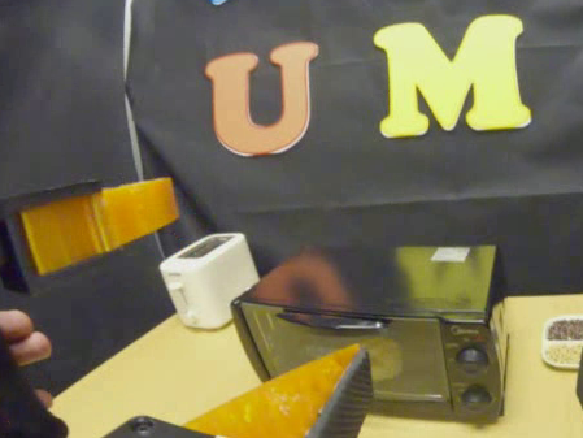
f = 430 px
Input: What's nearer the camera in this picture, point (416, 268) or point (508, 27)?
A) point (416, 268) B) point (508, 27)
Output: A
Input: How far does point (233, 92) lie from the point of view of this shot?
A) 100.8 centimetres B) 172.7 centimetres
Output: A
Input: Find the distance between point (517, 286) and the camera.
A) 82.5 centimetres B) 143.8 centimetres
Output: A
Input: Which is further into the scene, point (427, 277) or point (484, 24)?
A) point (427, 277) B) point (484, 24)
Output: B
